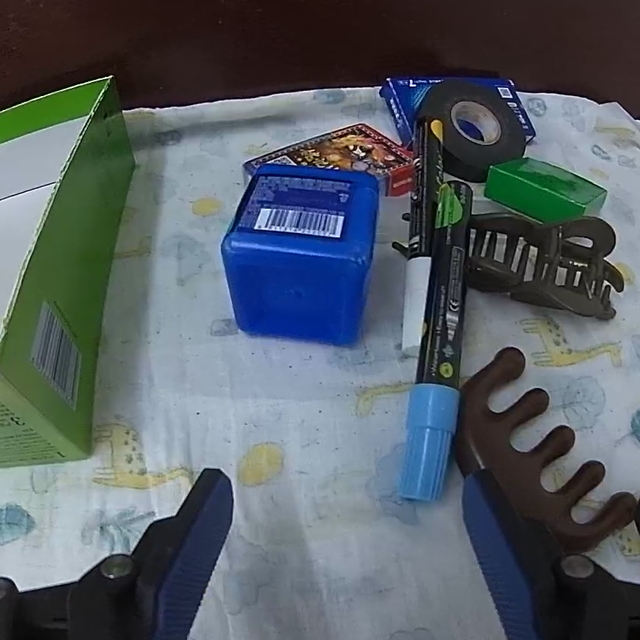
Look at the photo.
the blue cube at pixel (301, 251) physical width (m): 0.05
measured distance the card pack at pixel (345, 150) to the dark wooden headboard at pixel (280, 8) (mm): 110
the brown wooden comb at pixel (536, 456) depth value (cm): 16
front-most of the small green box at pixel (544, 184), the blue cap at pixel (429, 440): blue cap
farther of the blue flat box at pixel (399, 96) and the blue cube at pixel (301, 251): blue flat box
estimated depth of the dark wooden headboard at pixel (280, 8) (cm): 21
